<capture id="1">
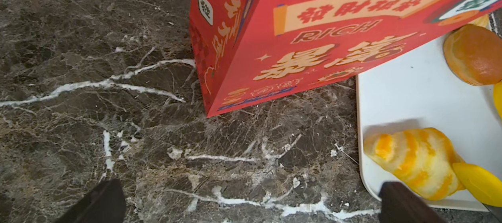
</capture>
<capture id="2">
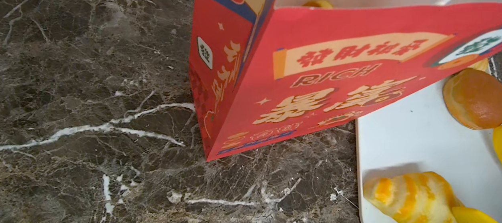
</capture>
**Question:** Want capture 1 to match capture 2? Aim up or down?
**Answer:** up

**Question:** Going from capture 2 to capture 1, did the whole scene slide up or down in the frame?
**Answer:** up

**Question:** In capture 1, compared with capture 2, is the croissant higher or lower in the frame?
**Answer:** higher

